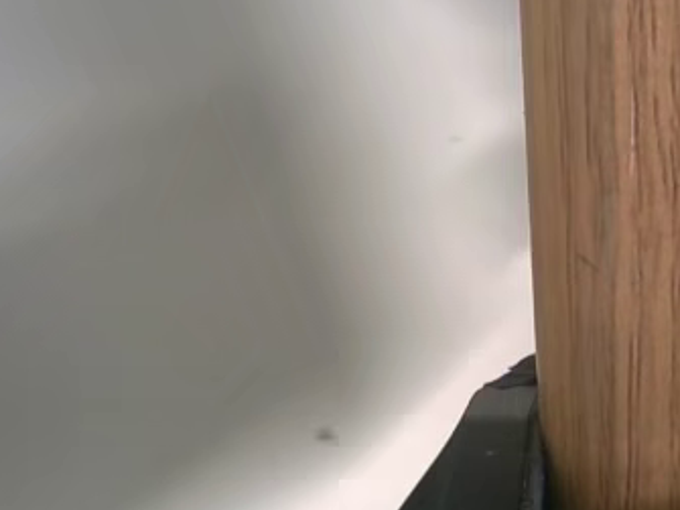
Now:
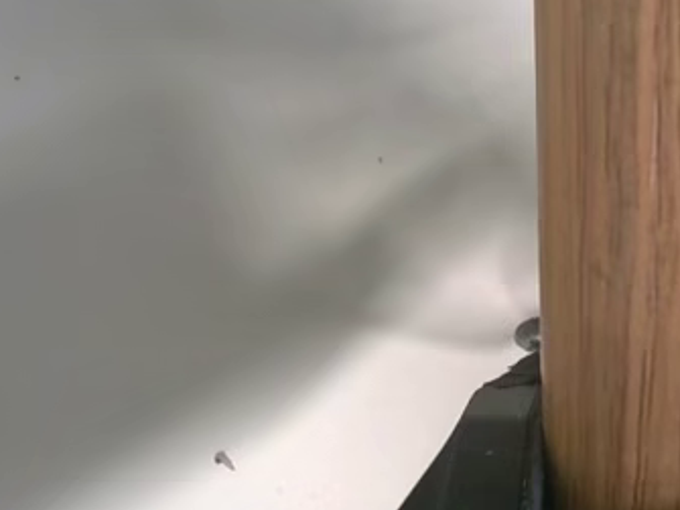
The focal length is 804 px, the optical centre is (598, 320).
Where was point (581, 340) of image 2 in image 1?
moved
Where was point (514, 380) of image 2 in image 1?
on the gripper
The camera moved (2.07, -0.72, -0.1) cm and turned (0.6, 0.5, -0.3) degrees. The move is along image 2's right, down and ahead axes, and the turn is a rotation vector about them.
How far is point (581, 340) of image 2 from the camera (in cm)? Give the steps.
In image 1: it moved, so can't triangulate
Depth ≈ 6.8 cm
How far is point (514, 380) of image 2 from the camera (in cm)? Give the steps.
In image 1: it moves with the camera, so can't triangulate
Depth ≈ 8.7 cm
